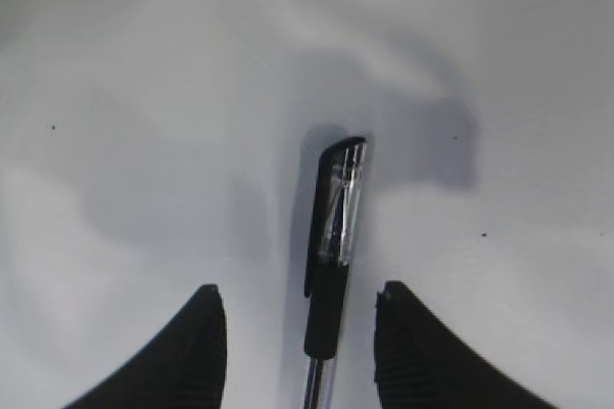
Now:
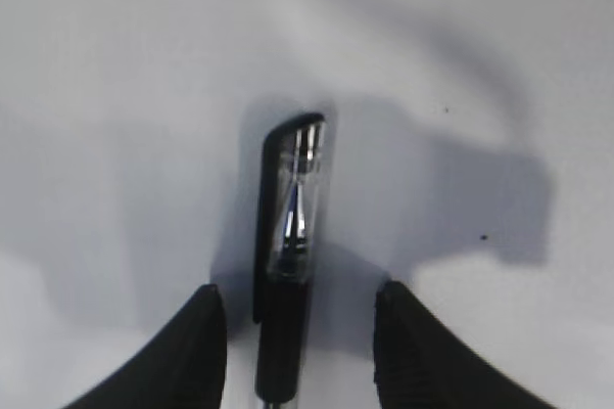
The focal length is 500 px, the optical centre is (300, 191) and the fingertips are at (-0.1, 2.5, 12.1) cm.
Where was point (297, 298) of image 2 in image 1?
[340, 277]
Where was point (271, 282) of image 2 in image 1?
[320, 263]
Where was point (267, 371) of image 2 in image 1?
[313, 334]
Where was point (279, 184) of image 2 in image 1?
[331, 188]
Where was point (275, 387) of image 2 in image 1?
[321, 343]
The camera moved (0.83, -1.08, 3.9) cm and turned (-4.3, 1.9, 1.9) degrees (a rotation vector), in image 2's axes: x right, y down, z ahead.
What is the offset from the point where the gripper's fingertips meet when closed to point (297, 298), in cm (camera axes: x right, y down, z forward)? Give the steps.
In image 1: (340, 277)
Lens distortion: small
Corrected for the turn = (340, 277) rotated by (4.3, -1.9, -1.9) degrees = (325, 238)
Disparity in y = 238 - 298 = -60 px
Pixels from centre = 238 - 191 = 47 px
Depth = (focal length * move down - pixels from centre * move ahead) / disparity = (500 * (-1.08) - 47 * 3.9) / (-60) = (-540 - 183.3) / (-60) = -723.3 / (-60) = 12.1 cm
Right of the camera = (x - centre x) * depth / focal length = (297 - 300) * 12.1 / 500 = -0.1 cm
Down from the camera = (y - centre y) * depth / focal length = (298 - 191) * 12.1 / 500 = 2.6 cm
Offset = (right, down, depth) - fingertips = (-0.1, 2.6, 12.1) - (-0.1, 2.5, 12.1) = (0.0, 0.1, 0.0) cm
Is that point where the fingertips would close? yes
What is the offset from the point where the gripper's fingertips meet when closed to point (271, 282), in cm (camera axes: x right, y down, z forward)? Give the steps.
In image 1: (320, 263)
Lens distortion: small
Corrected for the turn = (320, 263) rotated by (4.3, -1.9, -1.9) degrees = (305, 225)
Disparity in y = 225 - 282 = -57 px
Pixels from centre = 225 - 191 = 34 px
Depth = (focal length * move down - pixels from centre * move ahead) / disparity = (500 * (-1.08) - 34 * 3.9) / (-57) = (-540 - 132.6) / (-57) = -672.6 / (-57) = 11.8 cm
Right of the camera = (x - centre x) * depth / focal length = (271 - 300) * 11.8 / 500 = -0.7 cm
Down from the camera = (y - centre y) * depth / focal length = (282 - 191) * 11.8 / 500 = 2.1 cm
Offset = (right, down, depth) - fingertips = (-0.7, 2.1, 11.8) - (-0.1, 2.5, 12.1) = (-0.6, -0.4, -0.3) cm
Is that point where the fingertips would close? yes
